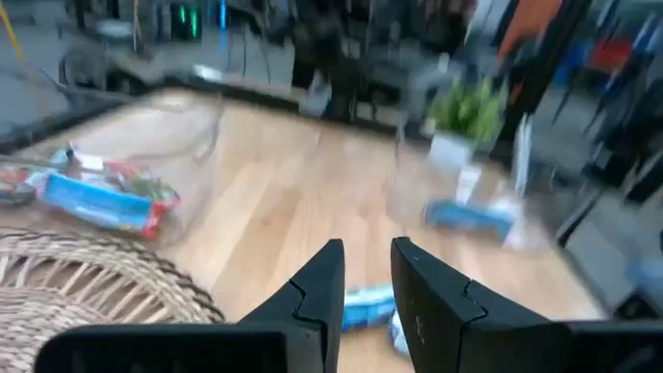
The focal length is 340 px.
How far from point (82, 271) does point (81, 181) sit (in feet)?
0.339

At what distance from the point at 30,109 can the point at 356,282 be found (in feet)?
8.592

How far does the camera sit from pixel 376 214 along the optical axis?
0.464 m

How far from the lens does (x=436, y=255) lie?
41.4 cm

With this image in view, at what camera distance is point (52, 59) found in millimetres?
2809

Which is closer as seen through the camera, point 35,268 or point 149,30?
point 35,268

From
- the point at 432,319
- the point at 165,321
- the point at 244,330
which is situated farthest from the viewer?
the point at 165,321

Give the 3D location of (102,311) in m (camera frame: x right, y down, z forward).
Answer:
(-0.180, 0.094, 0.257)

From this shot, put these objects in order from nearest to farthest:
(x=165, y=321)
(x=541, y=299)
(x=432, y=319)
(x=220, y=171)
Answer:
(x=432, y=319) → (x=165, y=321) → (x=541, y=299) → (x=220, y=171)

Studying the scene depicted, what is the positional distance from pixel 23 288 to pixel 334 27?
0.450m

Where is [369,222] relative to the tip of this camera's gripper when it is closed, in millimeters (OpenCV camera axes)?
(36, 23, 336)

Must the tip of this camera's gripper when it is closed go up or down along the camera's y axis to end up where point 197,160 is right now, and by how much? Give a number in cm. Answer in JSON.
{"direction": "up", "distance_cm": 6.3}

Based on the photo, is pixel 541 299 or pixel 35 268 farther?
pixel 541 299

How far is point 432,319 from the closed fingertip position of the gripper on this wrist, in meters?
0.040

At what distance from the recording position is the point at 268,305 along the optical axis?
0.210 ft

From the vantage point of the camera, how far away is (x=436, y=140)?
60.8 centimetres

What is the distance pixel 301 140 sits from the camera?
2.060ft

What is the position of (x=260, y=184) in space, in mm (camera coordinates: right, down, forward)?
(-103, -7, 468)

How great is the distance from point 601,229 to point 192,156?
2.703m

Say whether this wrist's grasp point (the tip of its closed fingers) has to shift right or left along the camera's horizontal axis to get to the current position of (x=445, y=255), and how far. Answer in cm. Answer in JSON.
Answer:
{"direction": "right", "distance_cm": 12.9}

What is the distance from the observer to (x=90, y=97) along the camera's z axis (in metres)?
0.554

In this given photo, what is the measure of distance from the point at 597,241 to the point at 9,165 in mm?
2692

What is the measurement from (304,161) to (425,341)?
49.4 centimetres

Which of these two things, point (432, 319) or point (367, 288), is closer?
point (432, 319)

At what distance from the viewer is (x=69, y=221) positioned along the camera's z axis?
0.320 m

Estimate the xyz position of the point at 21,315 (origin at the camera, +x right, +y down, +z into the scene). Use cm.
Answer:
(-22.6, 9.0, 24.0)

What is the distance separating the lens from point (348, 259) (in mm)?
374
